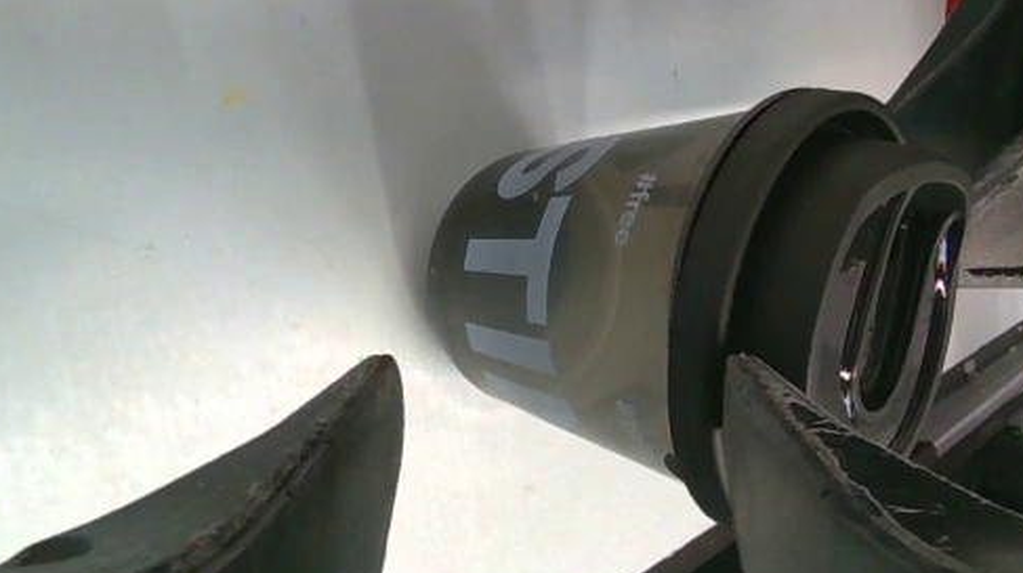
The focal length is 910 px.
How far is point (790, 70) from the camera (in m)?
0.34
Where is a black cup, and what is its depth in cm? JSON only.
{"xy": [648, 252], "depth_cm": 16.4}
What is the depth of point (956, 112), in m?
0.24
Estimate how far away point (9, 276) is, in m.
0.16
